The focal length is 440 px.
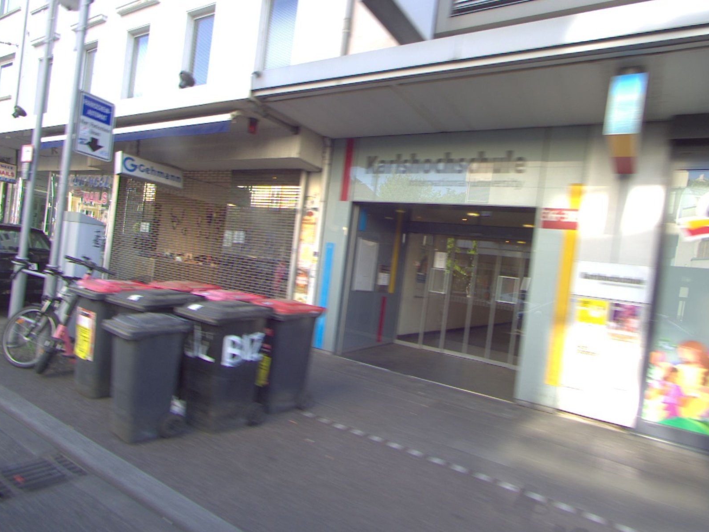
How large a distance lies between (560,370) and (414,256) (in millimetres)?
4839

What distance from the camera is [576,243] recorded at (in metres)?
5.23

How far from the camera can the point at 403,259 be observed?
880 centimetres

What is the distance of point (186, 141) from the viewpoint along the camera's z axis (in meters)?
8.47

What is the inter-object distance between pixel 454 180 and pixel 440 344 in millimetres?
4398

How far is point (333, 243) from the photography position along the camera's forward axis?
714 centimetres

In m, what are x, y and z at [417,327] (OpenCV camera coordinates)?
(1.49, 1.39, 10.20)

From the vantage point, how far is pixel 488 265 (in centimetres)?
1459

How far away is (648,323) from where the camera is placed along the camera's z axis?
15.7 ft

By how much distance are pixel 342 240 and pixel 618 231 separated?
3849 mm

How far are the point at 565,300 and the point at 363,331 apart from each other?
3.51 m

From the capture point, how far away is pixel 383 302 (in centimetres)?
825

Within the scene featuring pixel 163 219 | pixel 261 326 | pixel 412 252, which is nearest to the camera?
pixel 261 326

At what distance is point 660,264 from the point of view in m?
4.70

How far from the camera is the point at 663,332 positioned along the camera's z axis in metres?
4.72

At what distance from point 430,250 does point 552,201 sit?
499 centimetres

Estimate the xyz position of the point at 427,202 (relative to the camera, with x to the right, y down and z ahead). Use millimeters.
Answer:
(1055, -873, 6292)

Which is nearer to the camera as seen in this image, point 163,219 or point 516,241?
point 516,241

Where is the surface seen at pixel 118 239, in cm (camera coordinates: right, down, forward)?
(-570, -62, 1077)

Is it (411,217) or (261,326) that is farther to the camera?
(411,217)

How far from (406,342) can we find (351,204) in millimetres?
3098

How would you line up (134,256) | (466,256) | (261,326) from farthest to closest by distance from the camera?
(466,256) > (134,256) > (261,326)

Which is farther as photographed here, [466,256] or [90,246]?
[466,256]
